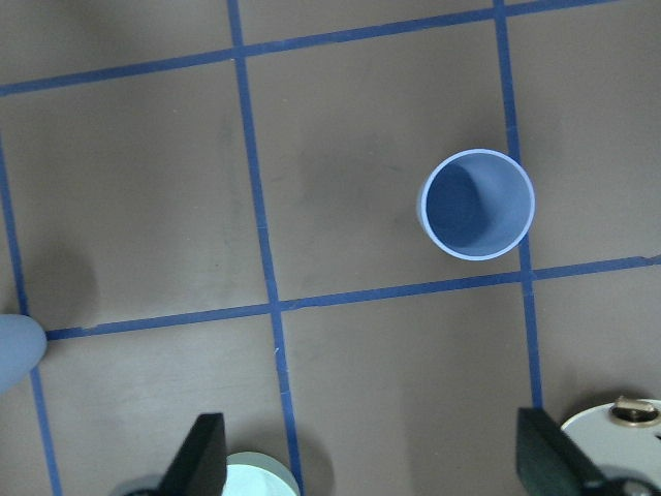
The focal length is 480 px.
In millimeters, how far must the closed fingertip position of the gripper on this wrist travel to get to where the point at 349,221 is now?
266

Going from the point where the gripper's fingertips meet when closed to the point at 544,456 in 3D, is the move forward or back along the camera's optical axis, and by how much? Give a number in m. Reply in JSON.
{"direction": "back", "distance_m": 0.034}

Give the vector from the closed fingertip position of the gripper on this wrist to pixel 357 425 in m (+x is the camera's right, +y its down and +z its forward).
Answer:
(0.011, 0.103, 0.275)

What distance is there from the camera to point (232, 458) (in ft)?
1.441

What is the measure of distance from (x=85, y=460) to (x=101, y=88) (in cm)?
34.1

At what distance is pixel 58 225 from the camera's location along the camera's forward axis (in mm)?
425

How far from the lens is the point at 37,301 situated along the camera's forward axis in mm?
434

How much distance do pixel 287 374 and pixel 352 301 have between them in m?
0.089

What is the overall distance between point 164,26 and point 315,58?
0.129 m

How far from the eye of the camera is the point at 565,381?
1.389ft

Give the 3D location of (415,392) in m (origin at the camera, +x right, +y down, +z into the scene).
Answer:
(0.074, 0.129, 0.429)

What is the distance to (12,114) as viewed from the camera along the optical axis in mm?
414

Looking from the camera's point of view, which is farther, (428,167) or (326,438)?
(326,438)

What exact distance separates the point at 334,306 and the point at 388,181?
0.389 feet

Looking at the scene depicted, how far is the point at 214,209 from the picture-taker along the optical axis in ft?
1.368

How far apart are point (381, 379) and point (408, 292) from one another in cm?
8.2

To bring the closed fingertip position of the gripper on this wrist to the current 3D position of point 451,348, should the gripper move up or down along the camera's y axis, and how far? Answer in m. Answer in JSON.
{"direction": "down", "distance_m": 0.031}

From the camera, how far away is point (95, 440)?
0.448 m

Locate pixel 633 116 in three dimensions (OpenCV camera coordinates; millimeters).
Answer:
(248, -109, 394)

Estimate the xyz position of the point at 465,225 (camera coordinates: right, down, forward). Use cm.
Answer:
(11.3, -1.9, 41.1)

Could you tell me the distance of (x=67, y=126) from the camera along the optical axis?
0.414 metres

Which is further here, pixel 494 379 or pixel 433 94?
pixel 494 379

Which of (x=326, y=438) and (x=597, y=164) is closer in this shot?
(x=597, y=164)

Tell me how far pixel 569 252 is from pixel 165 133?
359 mm

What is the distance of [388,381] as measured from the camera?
42.9 centimetres
